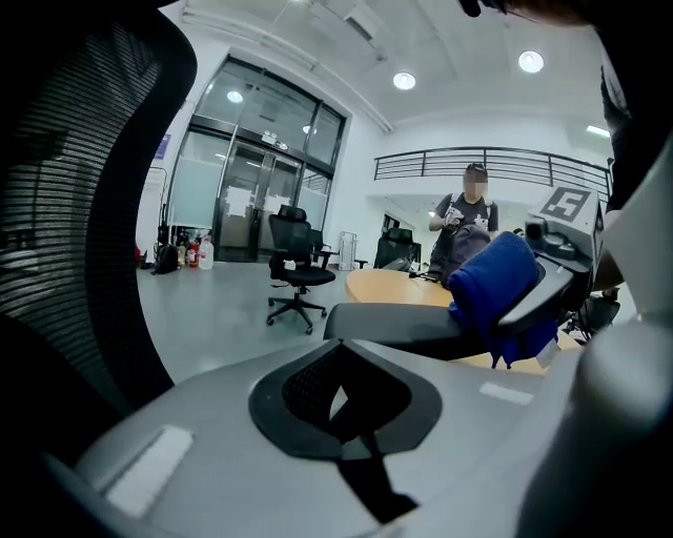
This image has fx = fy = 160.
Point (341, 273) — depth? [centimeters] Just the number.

390.4

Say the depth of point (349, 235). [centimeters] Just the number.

445.7

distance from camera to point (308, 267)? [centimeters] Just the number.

169.3

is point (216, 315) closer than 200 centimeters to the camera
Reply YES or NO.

YES

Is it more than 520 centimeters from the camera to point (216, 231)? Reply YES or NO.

NO

